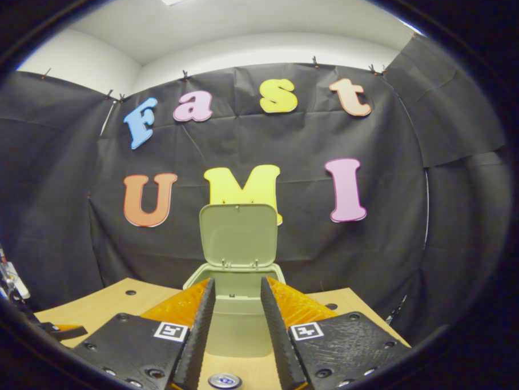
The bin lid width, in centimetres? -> About 19.7 cm
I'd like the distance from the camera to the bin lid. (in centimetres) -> About 46.0 cm
